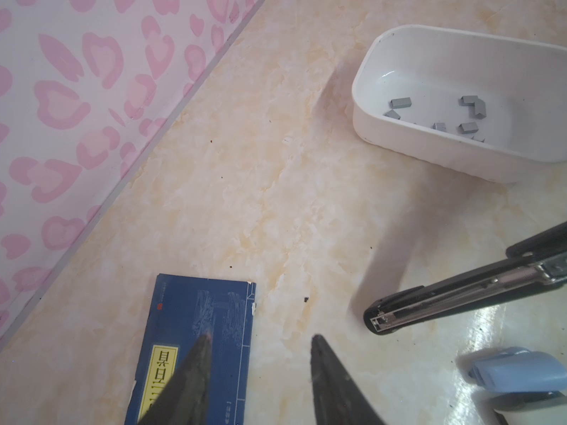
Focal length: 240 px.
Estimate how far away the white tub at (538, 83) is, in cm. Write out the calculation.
Real size ≈ 17.0 cm
Edge pixels: (465, 172), (487, 34)
Apparent size = √((487 − 465)² + (172 − 34)²) = 140 px
Distance from the camera = focal length × real size ÷ apparent size = 240 × 17.0 ÷ 140 = 29.1 cm
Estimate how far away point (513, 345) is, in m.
0.242
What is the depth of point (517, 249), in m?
0.186
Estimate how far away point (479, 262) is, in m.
0.272
